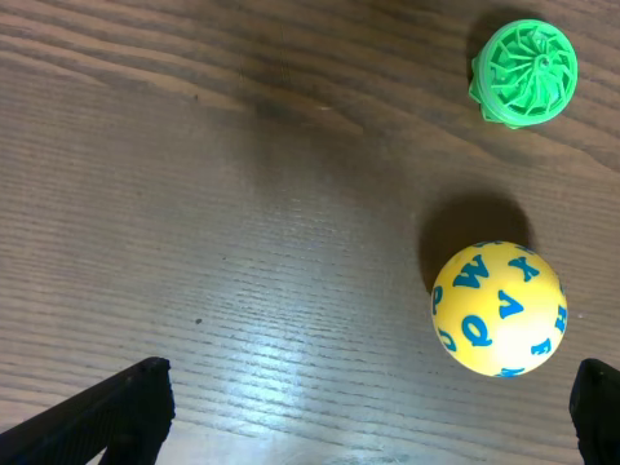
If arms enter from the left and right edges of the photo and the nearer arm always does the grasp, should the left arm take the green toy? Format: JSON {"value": "no"}
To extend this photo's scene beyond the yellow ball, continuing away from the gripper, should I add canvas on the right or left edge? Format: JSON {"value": "right"}
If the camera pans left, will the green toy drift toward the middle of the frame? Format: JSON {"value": "no"}
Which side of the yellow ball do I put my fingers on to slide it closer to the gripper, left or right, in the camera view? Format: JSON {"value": "right"}
